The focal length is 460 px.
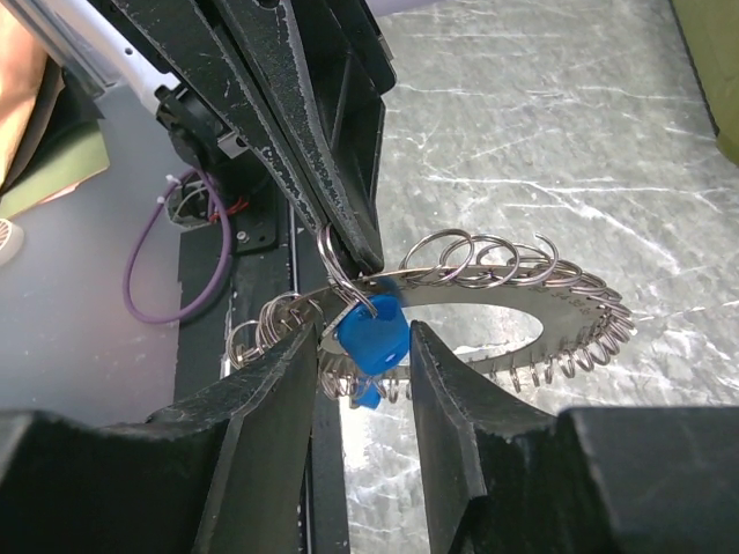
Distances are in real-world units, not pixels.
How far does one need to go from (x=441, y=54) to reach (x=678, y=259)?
0.374 m

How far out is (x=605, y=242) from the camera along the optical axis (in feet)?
1.350

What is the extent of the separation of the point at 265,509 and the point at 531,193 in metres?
0.431

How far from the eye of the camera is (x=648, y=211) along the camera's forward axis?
416 millimetres

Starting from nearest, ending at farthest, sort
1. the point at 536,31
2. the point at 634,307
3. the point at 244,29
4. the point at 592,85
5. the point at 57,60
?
1. the point at 244,29
2. the point at 634,307
3. the point at 592,85
4. the point at 536,31
5. the point at 57,60

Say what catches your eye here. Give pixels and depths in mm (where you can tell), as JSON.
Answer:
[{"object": "small ring", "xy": [331, 251]}, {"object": "flat metal keyring", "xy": [485, 302]}, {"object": "blue key", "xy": [369, 334], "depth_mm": 142}]

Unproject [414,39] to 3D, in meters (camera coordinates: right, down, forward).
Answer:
(0.060, -0.317, 0.601)

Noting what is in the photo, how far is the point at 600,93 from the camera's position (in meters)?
0.493

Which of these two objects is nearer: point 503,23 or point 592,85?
point 592,85

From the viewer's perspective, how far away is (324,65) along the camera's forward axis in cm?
15.7

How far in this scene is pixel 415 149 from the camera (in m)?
0.510

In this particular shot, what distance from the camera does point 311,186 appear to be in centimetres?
13.1

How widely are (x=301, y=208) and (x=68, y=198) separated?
0.596 meters

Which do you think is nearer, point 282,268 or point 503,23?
point 282,268

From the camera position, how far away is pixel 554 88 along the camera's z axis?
0.510 meters

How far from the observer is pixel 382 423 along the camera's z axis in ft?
1.244

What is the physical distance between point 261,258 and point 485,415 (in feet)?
1.409

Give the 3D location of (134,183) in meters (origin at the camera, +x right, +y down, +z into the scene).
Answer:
(-0.297, -0.119, 0.576)
